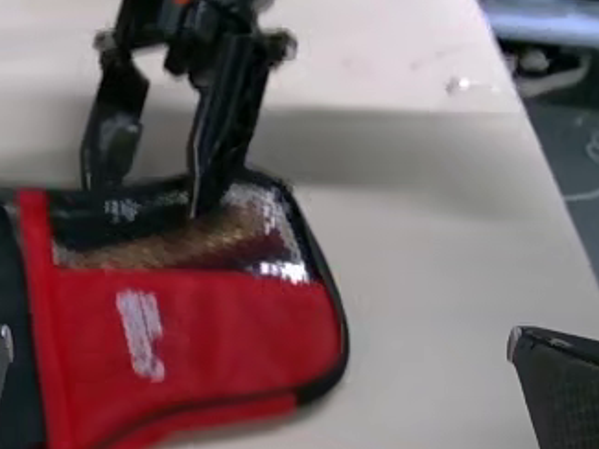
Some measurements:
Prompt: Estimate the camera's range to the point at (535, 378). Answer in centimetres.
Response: 9.8

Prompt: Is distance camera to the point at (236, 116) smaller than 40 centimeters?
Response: Yes.

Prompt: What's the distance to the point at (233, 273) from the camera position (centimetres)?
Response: 29.0

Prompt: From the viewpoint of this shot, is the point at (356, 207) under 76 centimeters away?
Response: Yes.

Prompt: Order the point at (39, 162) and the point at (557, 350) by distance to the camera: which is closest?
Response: point at (557, 350)

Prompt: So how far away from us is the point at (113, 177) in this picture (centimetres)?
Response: 33.5

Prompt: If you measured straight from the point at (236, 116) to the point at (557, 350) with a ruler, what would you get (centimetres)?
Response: 22.7

